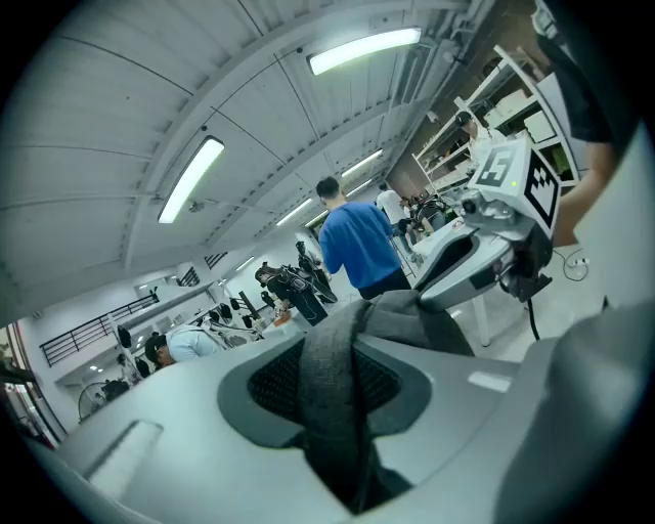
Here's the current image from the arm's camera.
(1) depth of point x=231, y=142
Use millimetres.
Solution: 1445 mm
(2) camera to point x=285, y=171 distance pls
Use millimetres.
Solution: 2616 mm
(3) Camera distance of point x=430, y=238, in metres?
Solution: 1.282 m
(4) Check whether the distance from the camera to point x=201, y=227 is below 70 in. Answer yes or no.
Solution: No
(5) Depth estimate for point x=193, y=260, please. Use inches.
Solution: 112.1 in
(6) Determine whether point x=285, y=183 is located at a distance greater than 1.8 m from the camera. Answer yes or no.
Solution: Yes
